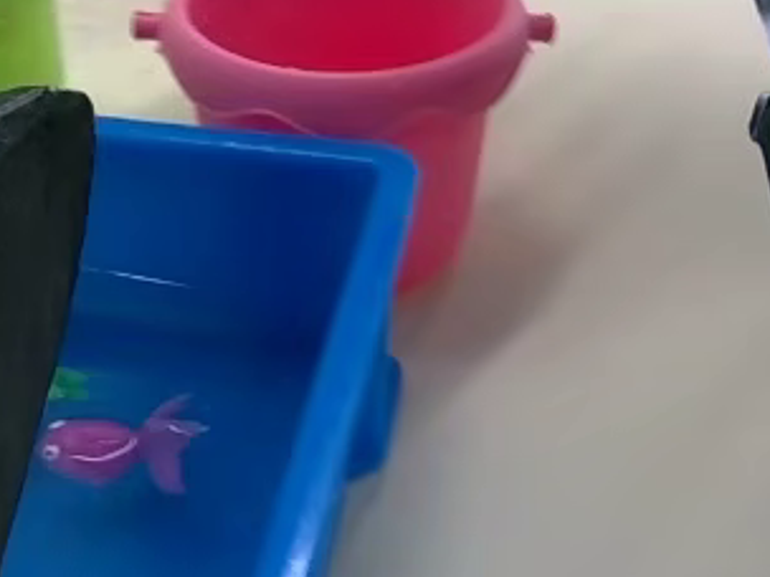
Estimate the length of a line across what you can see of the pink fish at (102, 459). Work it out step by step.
True size ≈ 3.5 cm
Edges: (52, 469), (186, 443)
Size in the image = √((186 - 52)² + (469 - 443)²) = 136 px
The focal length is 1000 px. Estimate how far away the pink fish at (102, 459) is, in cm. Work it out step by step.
Depth = focal length × true size / size in the image = 1000 × 3.5 / 136 = 25.7 cm
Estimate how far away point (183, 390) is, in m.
0.281
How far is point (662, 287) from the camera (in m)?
0.340
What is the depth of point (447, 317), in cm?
32.7
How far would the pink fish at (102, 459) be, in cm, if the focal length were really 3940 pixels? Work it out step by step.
Depth = focal length × true size / size in the image = 3940 × 3.5 / 136 = 101.4 cm
